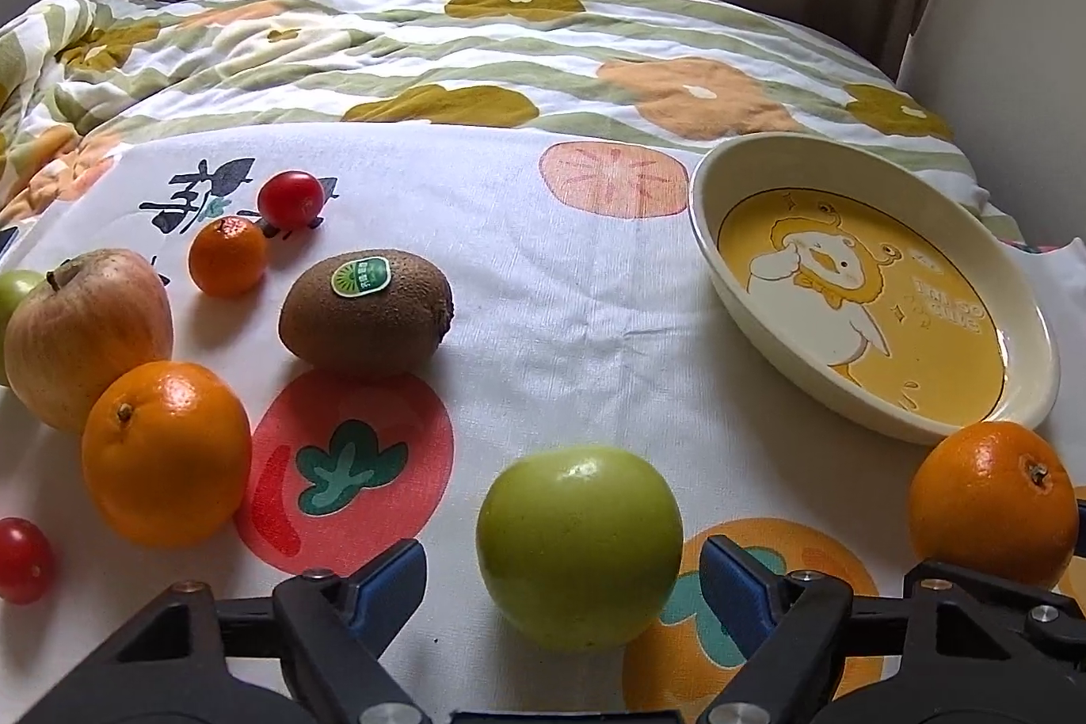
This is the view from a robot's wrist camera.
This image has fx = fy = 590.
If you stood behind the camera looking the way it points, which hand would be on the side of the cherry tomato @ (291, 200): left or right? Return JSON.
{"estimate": "left"}
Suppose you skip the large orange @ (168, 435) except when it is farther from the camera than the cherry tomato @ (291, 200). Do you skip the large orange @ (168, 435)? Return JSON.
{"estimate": "yes"}
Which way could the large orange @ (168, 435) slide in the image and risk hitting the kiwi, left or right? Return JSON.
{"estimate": "right"}
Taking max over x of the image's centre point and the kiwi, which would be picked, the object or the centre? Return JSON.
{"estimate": "the centre"}
